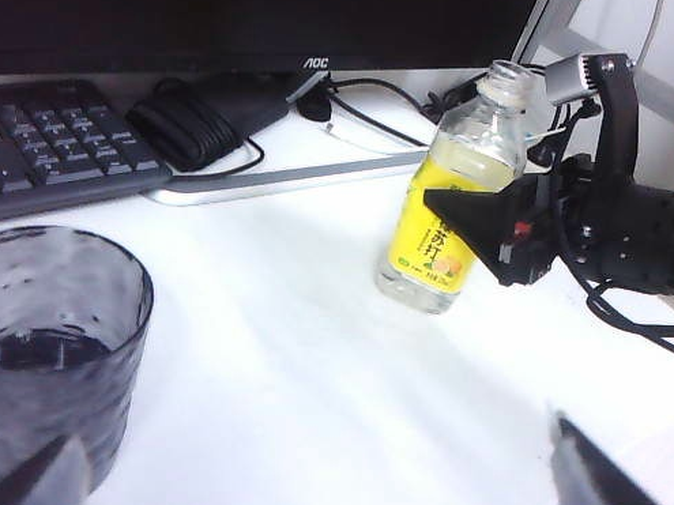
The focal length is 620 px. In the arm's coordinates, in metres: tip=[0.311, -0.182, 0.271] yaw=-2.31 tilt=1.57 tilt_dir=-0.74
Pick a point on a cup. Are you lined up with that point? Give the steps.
Cup: pixel (36, 340)
Spot straight below the gripper: below the image
Offset right in the image ≈ -0.095 m
Offset up in the image ≈ 0.124 m
Image right, in the arm's axes = (cos(yaw), sin(yaw)) = (cos(-2.31), sin(-2.31)) = (-0.674, -0.739)
Image up, in the arm's axes = (-sin(yaw), cos(yaw)) = (0.739, -0.674)
Move = offset right · image right + offset up · image up = -0.095 · (-0.674, -0.739) + 0.124 · (0.739, -0.674) = (0.156, -0.013) m
Goal = tip + move = (0.311, -0.182) + (0.156, -0.013) = (0.467, -0.195) m
Distance to move = √(0.156² + (-0.013)²) = 0.157 m
Lined up (within 0.02 m)? 0.157 ≥ 0.02, so no
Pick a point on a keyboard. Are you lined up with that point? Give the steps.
Keyboard: pixel (21, 142)
Spot straight below the gripper: below the image
Offset right in the image ≈ -0.191 m
Offset up in the image ≈ 0.304 m
Image right, in the arm's axes = (cos(yaw), sin(yaw)) = (cos(-2.31), sin(-2.31)) = (-0.674, -0.739)
Image up, in the arm's axes = (-sin(yaw), cos(yaw)) = (0.739, -0.674)
Move = offset right · image right + offset up · image up = -0.191 · (-0.674, -0.739) + 0.304 · (0.739, -0.674) = (0.353, -0.064) m
Goal = tip + move = (0.311, -0.182) + (0.353, -0.064) = (0.664, -0.246) m
Distance to move = √(0.353² + (-0.064)²) = 0.359 m
Lined up (within 0.02 m)? 0.359 ≥ 0.02, so no
